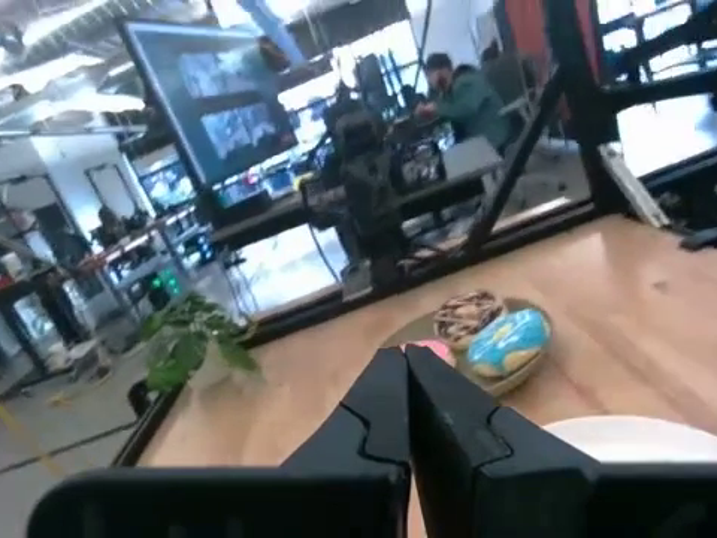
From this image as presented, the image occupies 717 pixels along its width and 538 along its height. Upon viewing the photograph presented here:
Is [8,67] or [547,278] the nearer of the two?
[547,278]

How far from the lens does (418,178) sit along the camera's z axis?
0.65 metres

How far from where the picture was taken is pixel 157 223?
447.2 cm

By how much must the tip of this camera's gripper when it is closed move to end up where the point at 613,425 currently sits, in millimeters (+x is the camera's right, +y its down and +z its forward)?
(177, 94, 243)

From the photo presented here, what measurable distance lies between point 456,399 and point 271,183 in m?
1.33

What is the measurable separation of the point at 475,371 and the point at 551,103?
1.493 feet

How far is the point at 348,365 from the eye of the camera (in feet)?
2.07

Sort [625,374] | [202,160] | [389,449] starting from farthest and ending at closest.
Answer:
1. [202,160]
2. [625,374]
3. [389,449]

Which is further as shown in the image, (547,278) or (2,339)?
(2,339)

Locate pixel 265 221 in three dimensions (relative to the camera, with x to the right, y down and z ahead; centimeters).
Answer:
(-24.7, -12.4, 127.6)

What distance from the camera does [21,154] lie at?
415.5 centimetres

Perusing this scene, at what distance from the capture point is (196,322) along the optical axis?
72.0 cm

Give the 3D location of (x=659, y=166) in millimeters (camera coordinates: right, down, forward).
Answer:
(462, -157, 744)

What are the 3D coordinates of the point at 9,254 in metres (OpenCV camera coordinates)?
(-2.766, -0.112, 3.766)

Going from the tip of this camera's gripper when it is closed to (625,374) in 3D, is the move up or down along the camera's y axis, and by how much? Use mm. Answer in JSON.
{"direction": "down", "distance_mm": 71}

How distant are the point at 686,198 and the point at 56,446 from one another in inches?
124.54

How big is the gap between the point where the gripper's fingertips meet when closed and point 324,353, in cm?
59.6

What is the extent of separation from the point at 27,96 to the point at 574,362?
5077 mm

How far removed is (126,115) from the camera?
174.58 inches

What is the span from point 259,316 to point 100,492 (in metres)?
0.87

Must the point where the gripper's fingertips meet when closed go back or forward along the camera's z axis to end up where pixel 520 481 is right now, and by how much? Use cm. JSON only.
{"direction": "back", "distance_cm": 6.1}

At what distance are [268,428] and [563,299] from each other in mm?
383

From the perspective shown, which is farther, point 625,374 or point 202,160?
point 202,160

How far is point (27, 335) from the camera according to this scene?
3.56m

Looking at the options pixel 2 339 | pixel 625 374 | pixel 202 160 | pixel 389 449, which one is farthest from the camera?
pixel 2 339

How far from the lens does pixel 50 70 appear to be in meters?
4.17

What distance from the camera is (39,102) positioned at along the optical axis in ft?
13.77
